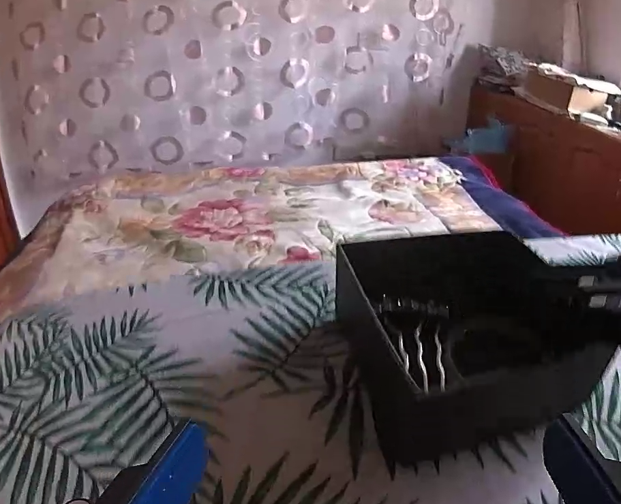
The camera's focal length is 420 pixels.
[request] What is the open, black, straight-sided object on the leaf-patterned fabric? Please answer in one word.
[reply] Box
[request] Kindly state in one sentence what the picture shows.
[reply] The picture shows an open black container on leaf-patterned bedding in a room, viewed from between the fingers of a gripper.
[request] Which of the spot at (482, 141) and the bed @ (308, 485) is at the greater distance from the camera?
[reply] The spot at (482, 141).
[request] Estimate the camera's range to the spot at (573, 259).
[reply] Approximately 35.2 cm.
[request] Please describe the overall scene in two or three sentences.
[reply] An open black box containing a few wavy, light-coloured items rests on a white fabric printed with green palm-like leaves. Behind it lies a floral blanket, with a patterned curtain or wall covering in the background and a brown wooden cabinet with items piled on top at the right. Blue and black gripper fingers are visible at the lower edges of the picture.
